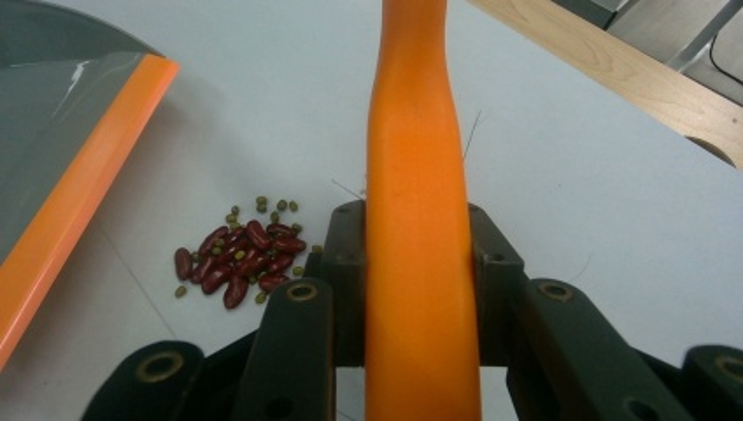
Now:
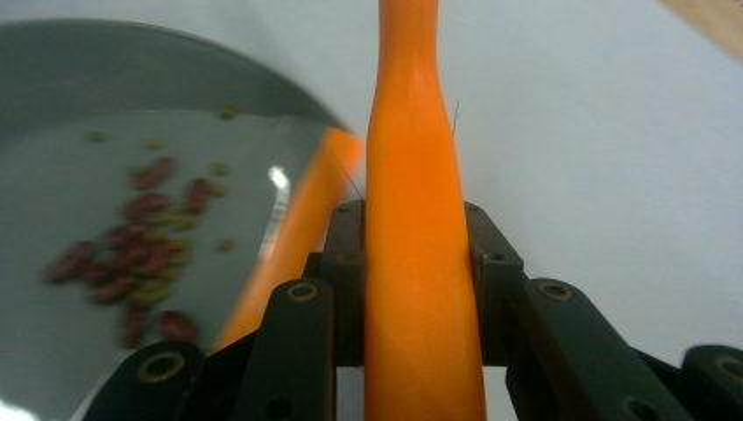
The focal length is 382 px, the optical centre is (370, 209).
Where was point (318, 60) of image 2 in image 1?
[199, 80]
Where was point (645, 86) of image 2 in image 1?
[463, 64]
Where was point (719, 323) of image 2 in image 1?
[518, 220]
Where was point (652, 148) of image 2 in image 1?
[469, 107]
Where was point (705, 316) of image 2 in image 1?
[508, 217]
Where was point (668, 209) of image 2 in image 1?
[481, 148]
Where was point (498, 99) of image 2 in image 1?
[345, 88]
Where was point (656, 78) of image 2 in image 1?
[471, 57]
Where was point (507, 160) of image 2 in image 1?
[353, 131]
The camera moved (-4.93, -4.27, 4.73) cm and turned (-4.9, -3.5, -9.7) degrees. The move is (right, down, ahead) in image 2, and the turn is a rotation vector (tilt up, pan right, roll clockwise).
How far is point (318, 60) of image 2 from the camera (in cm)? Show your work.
In image 1: (199, 80)
Lens distortion: small
Without the rotation = (199, 80) rotated by (4.9, 3.5, 9.7) degrees = (248, 20)
Parallax in x = 248 - 318 = -70 px
Pixels from centre = 248 - 370 = -122 px
Depth = (focal length · move right - pixels from centre · move ahead) / parallax = (382 · (-4.93) - (-122) · 4.73) / (-70) = (-1883.26 - (-577.06)) / (-70) = -1306.2 / (-70) = 18.7 cm
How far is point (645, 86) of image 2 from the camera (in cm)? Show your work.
In image 1: (463, 64)
Lens distortion: small
Without the rotation = (463, 64) rotated by (4.9, 3.5, 9.7) degrees = (519, 43)
Parallax in x = 519 - 645 = -126 px
Pixels from centre = 519 - 370 = 149 px
Depth = (focal length · move right - pixels from centre · move ahead) / parallax = (382 · (-4.93) - 149 · 4.73) / (-126) = (-1883.26 - 704.77) / (-126) = -2588.03 / (-126) = 20.5 cm
